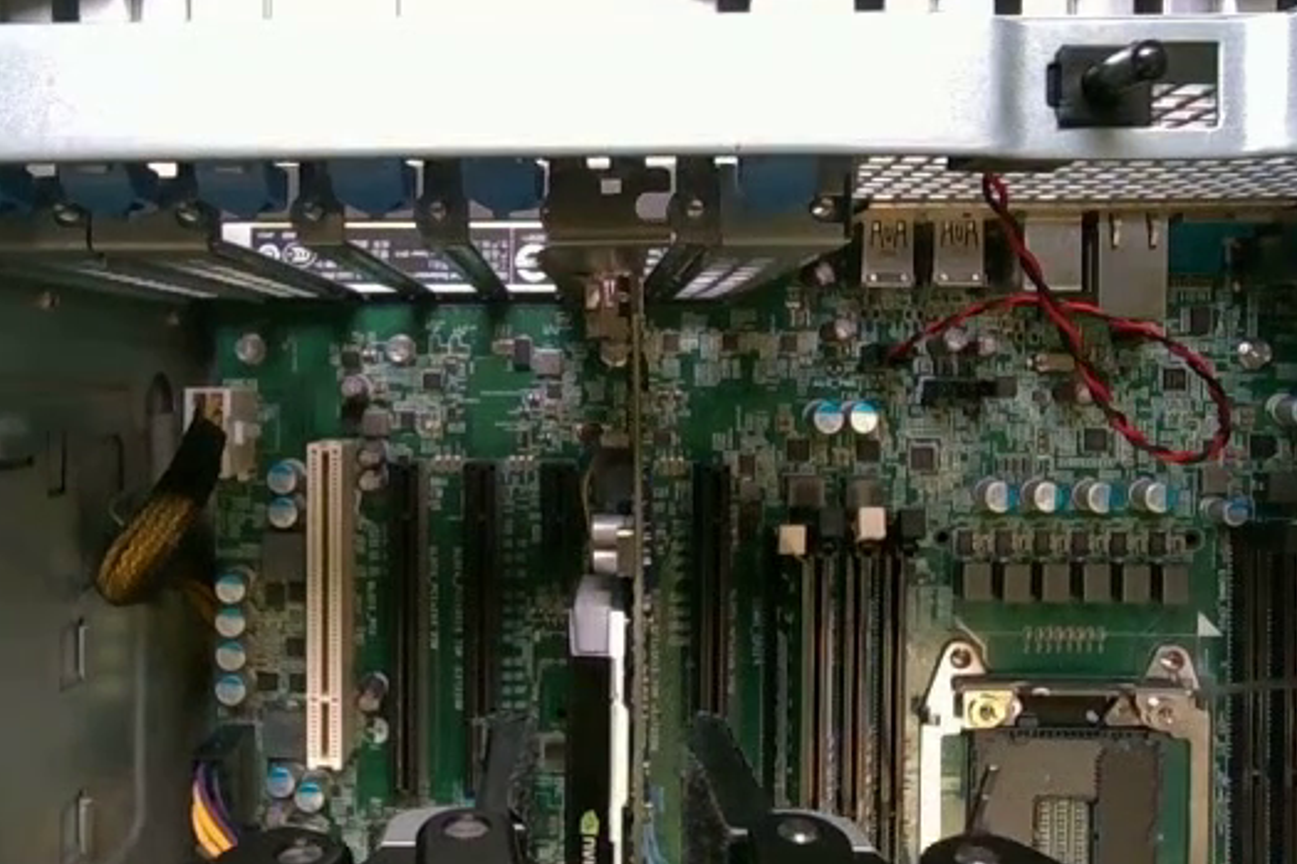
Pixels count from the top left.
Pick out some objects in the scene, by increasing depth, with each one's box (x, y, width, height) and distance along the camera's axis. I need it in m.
- black memory slot: [787, 557, 35, 253]; 0.250 m
- white PCI slot: [307, 441, 52, 329]; 0.256 m
- black memory slot: [688, 465, 45, 248]; 0.259 m
- black memory slot: [834, 557, 35, 262]; 0.259 m
- black memory slot: [874, 552, 32, 310]; 0.260 m
- black memory slot: [812, 555, 30, 257]; 0.261 m
- black memory slot: [389, 463, 42, 334]; 0.262 m
- black memory slot: [460, 460, 45, 322]; 0.262 m
- black memory slot: [757, 532, 28, 265]; 0.263 m
- black memory slot: [537, 460, 47, 129]; 0.263 m

